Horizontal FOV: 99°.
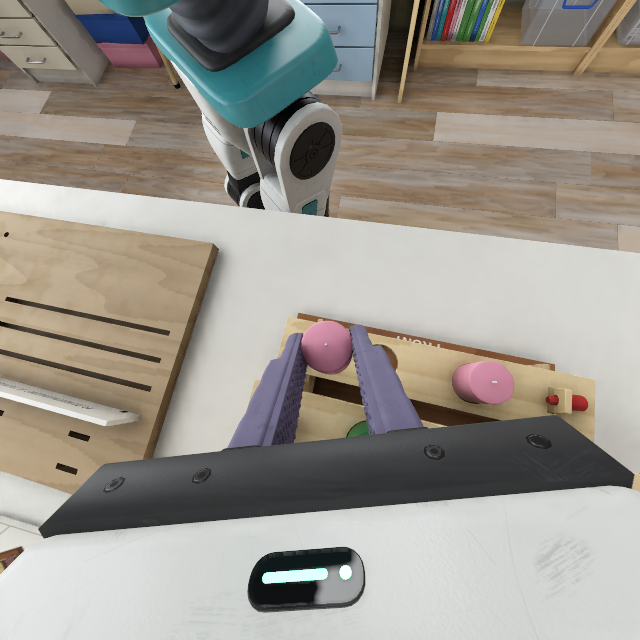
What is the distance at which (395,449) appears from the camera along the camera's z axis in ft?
0.22

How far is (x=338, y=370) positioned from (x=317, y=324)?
0.113 ft

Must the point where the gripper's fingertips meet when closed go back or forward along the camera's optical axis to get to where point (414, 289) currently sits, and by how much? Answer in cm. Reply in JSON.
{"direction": "forward", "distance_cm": 16.1}

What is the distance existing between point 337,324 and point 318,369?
3.3 centimetres

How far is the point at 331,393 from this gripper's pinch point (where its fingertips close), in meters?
0.14

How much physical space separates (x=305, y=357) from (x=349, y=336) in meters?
0.03

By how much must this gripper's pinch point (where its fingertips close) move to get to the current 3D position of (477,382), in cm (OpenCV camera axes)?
(12.5, 3.4, 1.8)

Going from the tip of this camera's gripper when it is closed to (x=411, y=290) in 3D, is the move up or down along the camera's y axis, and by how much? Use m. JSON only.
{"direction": "up", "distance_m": 0.058}

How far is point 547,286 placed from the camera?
1.150ft

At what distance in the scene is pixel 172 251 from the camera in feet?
1.32

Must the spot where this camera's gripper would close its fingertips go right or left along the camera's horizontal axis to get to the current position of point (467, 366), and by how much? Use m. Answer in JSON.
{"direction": "right", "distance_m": 0.127}

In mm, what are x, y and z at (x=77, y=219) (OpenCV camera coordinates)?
(-411, -170, 459)

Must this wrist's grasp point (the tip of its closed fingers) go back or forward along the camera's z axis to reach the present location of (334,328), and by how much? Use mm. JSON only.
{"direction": "back", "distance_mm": 22}

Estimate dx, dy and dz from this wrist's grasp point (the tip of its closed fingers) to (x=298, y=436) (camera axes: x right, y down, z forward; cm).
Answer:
(-2.4, 7.6, 1.2)

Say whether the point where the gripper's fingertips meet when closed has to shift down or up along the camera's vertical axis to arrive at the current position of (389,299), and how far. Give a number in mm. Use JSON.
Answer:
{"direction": "up", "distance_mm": 46}

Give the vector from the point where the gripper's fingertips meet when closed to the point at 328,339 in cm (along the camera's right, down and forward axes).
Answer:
(-0.1, -0.5, -2.4)

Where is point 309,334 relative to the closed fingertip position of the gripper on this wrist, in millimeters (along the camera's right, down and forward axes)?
(-14, -8, -21)

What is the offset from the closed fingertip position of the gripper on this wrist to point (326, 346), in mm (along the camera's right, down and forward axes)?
(-2, 0, -27)

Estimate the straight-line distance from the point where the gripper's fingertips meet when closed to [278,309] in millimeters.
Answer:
190

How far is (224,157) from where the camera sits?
2.232ft
